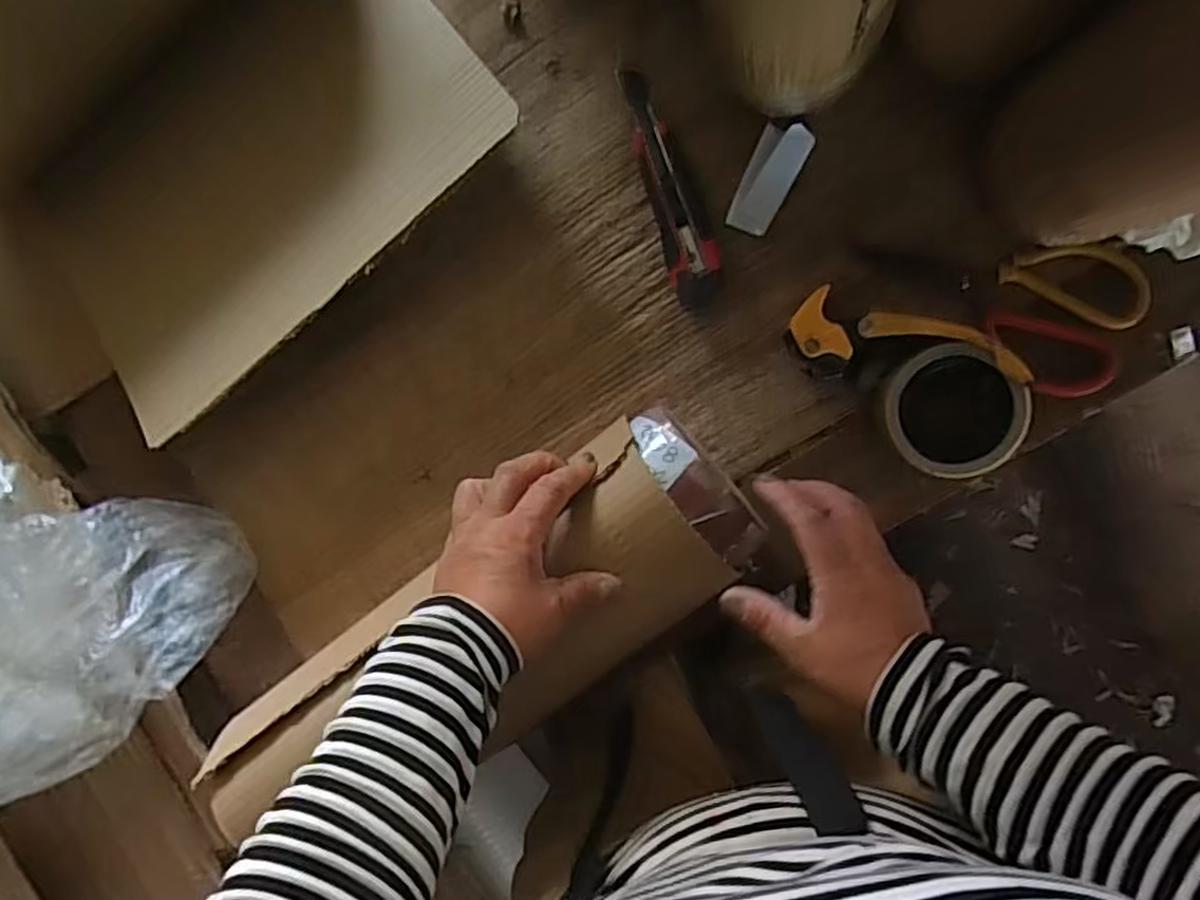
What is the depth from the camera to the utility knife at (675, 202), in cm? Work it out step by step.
Opposite edges: (628, 68), (707, 304)
True size across the view ≈ 19.0 cm
Size in pixels = √((707 - 628)² + (304 - 68)²) = 249 px
Focal length ≈ 740 px
Distance from the camera = focal length × true size / size in pixels = 740 × 19.0 / 249 = 56.5 cm
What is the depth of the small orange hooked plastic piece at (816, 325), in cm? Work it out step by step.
Opposite edges: (818, 287), (846, 361)
True size across the view ≈ 5.4 cm
Size in pixels = √((846 - 818)² + (361 - 287)²) = 79 px
Distance from the camera = focal length × true size / size in pixels = 740 × 5.4 / 79 = 50.6 cm
